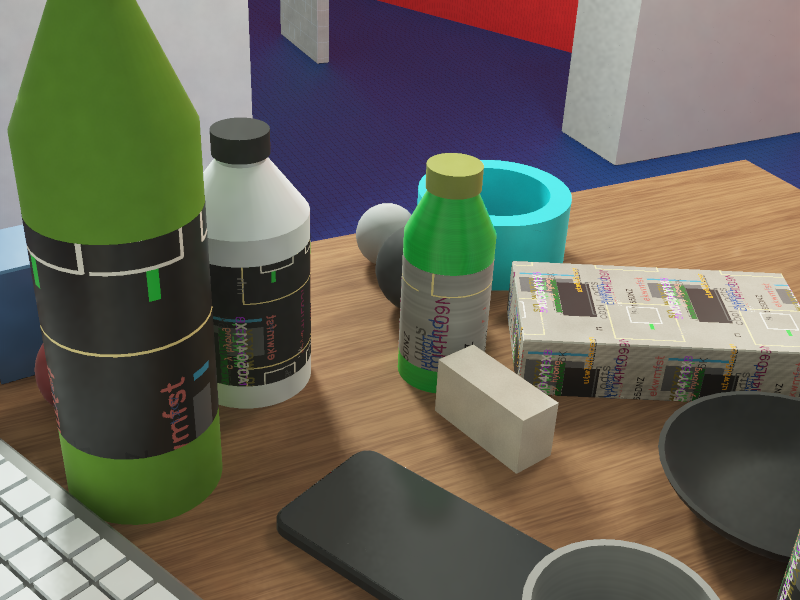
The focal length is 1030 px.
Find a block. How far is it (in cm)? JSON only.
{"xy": [496, 408], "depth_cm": 52.3}
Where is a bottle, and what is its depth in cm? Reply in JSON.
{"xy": [256, 269], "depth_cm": 51.9}
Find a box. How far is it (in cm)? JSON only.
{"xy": [652, 331], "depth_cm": 57.7}
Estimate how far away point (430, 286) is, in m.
0.547
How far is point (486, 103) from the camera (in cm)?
268.4
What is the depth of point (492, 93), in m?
2.750
